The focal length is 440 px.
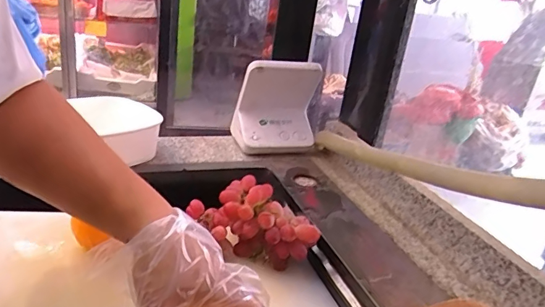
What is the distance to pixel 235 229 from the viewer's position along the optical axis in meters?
0.472

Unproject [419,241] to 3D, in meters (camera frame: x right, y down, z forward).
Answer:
(0.164, 0.098, 0.500)

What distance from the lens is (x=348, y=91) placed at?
0.685 meters

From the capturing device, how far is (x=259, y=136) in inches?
25.50

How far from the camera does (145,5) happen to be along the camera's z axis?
8.710 feet

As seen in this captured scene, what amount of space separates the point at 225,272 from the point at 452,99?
2593 millimetres

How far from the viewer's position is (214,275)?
1.000ft

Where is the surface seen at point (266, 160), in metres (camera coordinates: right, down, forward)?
(-0.010, 0.010, 0.642)

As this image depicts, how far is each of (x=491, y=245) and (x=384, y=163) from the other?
0.125m

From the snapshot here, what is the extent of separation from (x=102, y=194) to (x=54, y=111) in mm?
95

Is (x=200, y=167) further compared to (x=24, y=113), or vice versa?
(x=200, y=167)

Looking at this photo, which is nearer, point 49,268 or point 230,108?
point 49,268

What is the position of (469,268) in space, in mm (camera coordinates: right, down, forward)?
(189, 110, 433)

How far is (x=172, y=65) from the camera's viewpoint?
8.195ft

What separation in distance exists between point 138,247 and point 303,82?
422mm

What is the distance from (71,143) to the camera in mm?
345

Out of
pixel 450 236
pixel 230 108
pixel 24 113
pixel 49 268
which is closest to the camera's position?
pixel 24 113

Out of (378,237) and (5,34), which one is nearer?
(5,34)

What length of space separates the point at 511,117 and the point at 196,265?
2758 millimetres

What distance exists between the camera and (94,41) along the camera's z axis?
268.2 cm

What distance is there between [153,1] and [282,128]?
7.508ft

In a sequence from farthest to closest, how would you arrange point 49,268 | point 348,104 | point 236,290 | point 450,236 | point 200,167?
1. point 348,104
2. point 200,167
3. point 450,236
4. point 49,268
5. point 236,290

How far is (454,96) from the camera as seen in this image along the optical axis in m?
2.620
